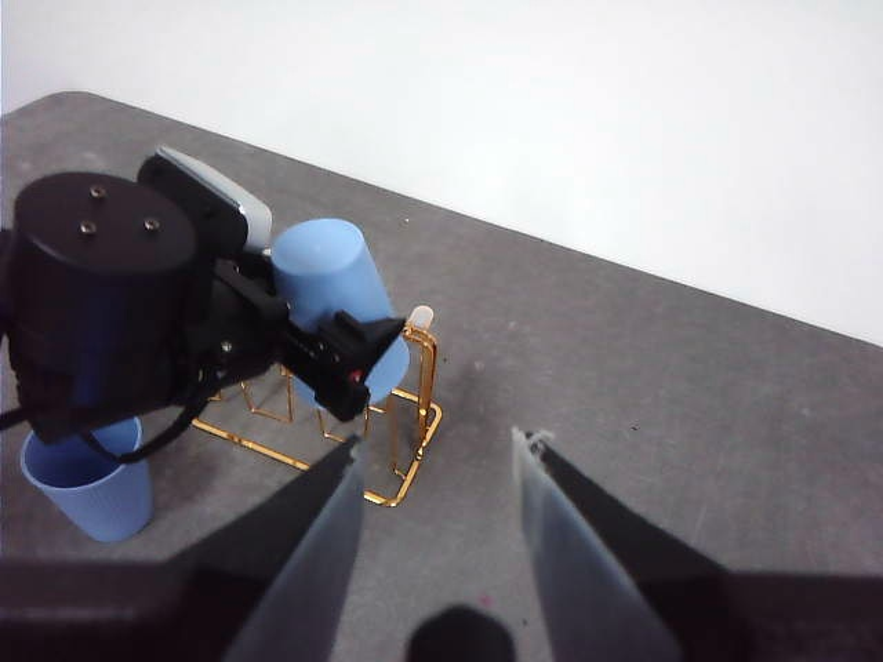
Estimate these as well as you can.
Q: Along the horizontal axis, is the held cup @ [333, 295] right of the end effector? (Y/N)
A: N.
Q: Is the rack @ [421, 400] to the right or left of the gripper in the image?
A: Left.
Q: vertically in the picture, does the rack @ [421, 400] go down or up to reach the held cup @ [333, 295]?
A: Up.
